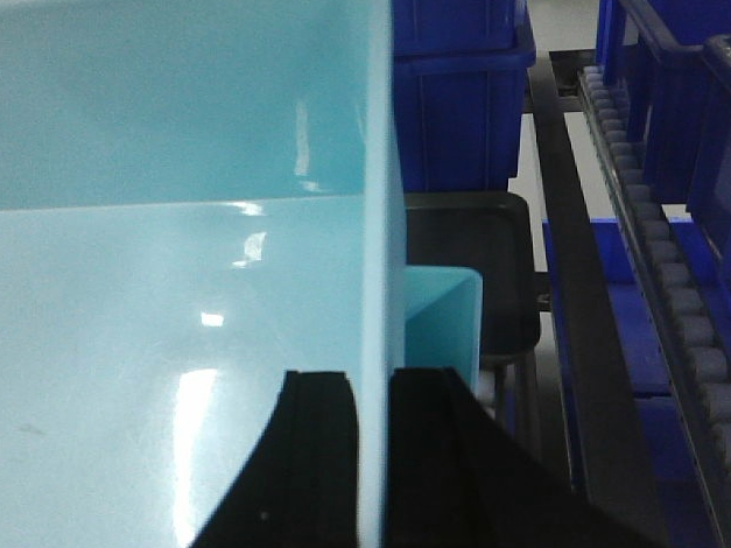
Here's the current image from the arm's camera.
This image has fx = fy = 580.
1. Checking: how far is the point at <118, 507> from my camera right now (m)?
Somewhere near 0.210 m.
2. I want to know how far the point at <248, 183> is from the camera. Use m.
The camera is 0.251 m from the point at <248, 183>.
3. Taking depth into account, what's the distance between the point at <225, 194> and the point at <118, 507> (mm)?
129 mm or so.
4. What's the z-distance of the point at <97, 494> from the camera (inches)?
Approximately 8.4 in.
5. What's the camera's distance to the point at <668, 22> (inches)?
The point at <668, 22> sits about 31.7 in away.
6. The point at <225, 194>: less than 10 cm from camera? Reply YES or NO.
NO
